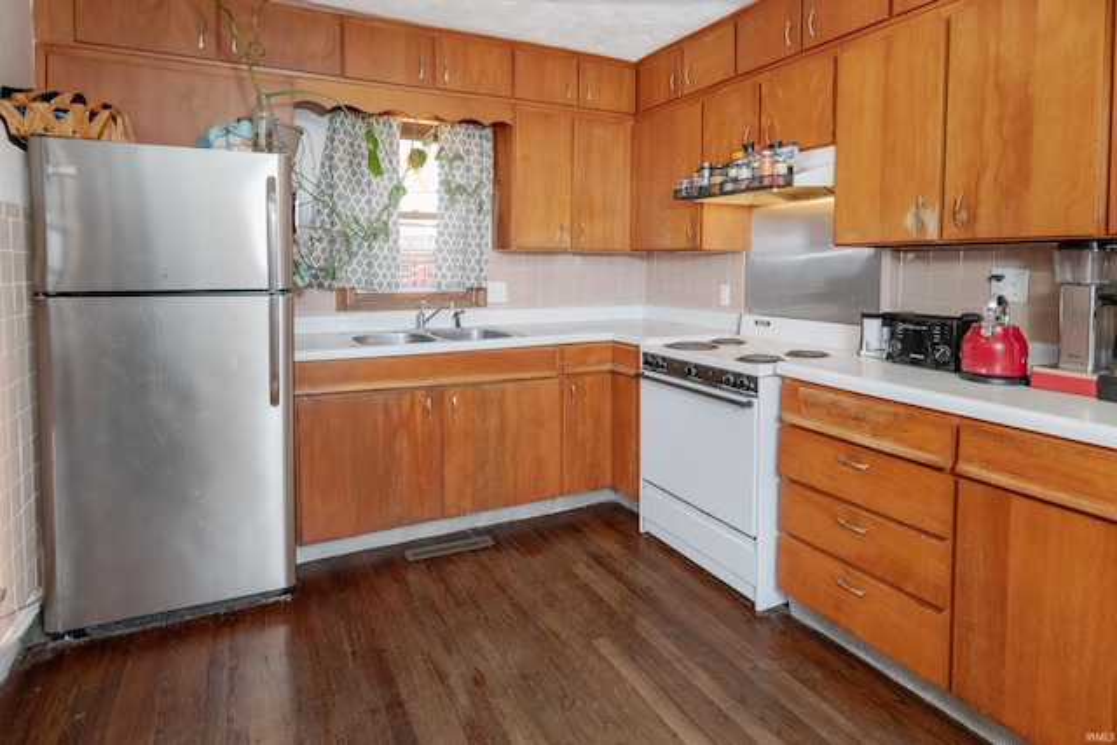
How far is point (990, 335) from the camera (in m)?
2.12
